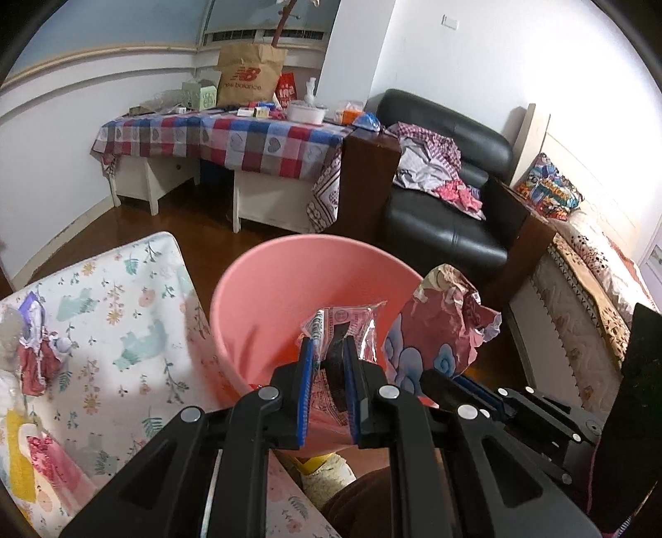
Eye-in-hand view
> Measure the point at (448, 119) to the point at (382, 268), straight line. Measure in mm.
1216 millimeters
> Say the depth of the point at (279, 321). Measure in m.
0.326 meters
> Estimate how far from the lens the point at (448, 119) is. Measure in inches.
40.0 inches
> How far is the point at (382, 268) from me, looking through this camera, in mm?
299 millimeters
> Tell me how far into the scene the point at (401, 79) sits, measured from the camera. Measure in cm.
107.4 centimeters
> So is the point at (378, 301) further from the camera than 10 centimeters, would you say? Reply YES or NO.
YES
